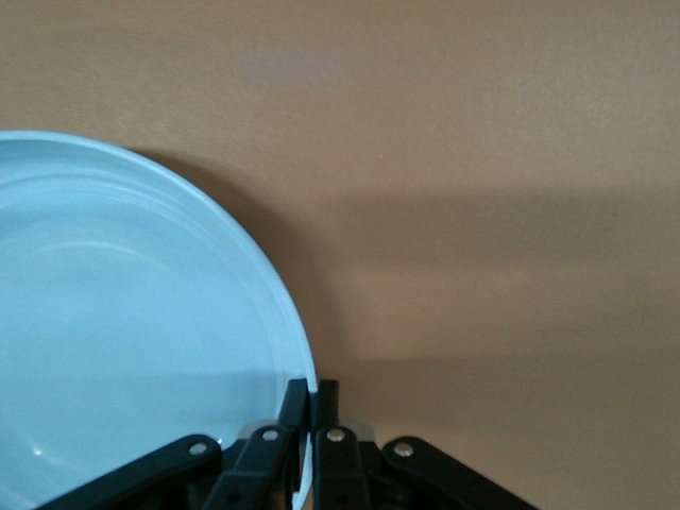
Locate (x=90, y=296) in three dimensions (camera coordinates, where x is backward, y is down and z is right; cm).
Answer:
(-16.6, 1.6, -10.2)

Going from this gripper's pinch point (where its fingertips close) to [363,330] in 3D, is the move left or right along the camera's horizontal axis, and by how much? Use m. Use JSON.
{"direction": "right", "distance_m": 0.020}

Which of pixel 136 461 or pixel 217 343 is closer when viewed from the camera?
pixel 136 461

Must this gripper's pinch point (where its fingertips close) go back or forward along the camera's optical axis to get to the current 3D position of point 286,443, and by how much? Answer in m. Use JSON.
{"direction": "back", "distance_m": 0.050}

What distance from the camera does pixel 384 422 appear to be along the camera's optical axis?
18.0 cm

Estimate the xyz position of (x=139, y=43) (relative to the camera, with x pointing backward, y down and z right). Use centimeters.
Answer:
(-15.2, -8.0, -7.6)

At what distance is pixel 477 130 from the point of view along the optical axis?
15.7 centimetres

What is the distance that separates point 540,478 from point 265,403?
129 mm

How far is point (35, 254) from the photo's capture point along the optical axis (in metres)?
0.16

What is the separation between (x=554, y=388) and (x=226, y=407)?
140 mm

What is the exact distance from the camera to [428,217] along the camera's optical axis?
0.536 feet

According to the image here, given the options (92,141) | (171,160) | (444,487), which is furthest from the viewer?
(171,160)

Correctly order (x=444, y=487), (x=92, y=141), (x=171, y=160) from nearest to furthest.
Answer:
(x=444, y=487), (x=92, y=141), (x=171, y=160)

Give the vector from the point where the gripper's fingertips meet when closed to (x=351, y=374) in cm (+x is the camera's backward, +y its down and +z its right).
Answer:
(-1.2, -0.9, 1.4)

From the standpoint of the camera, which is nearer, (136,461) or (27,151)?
(136,461)

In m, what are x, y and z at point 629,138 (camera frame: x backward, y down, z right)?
(-0.157, -0.046, 0.111)

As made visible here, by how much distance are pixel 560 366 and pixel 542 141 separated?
9.4 cm

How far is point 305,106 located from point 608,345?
0.522ft

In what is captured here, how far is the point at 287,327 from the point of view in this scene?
0.517 ft

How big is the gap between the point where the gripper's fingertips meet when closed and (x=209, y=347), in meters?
0.05

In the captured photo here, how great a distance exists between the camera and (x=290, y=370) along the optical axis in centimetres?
16.2

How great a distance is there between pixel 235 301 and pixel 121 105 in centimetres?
8.7

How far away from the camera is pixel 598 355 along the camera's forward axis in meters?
0.17

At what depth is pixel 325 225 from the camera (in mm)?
164

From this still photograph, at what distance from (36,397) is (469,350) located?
0.19m

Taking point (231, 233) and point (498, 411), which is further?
point (498, 411)

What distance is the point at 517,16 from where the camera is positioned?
149mm
